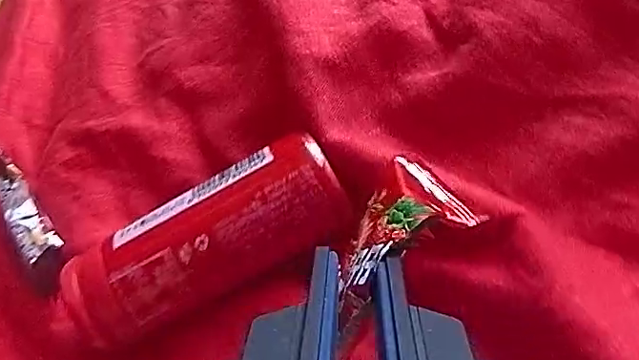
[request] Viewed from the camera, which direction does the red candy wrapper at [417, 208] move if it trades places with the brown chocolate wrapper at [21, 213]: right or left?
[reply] left
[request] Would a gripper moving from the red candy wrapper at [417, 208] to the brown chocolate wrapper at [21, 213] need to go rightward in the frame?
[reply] no
